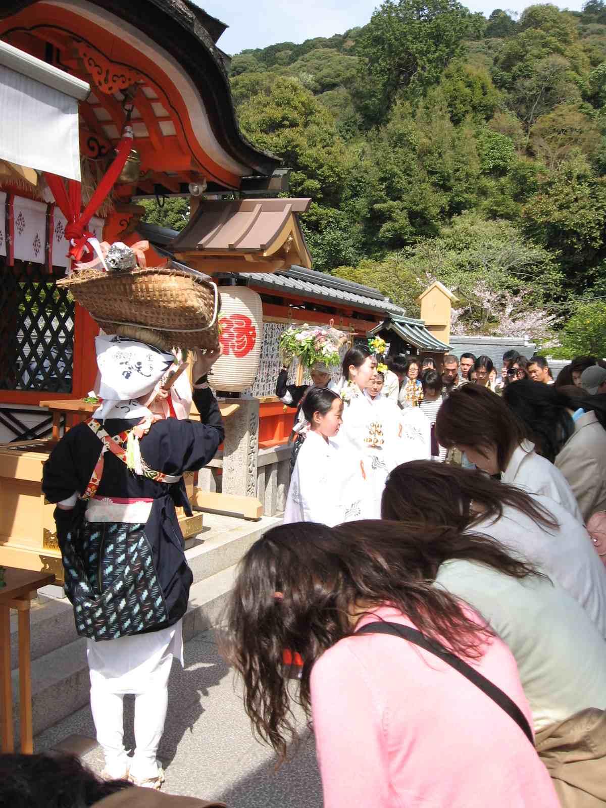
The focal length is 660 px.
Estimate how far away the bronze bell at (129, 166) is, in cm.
541.4
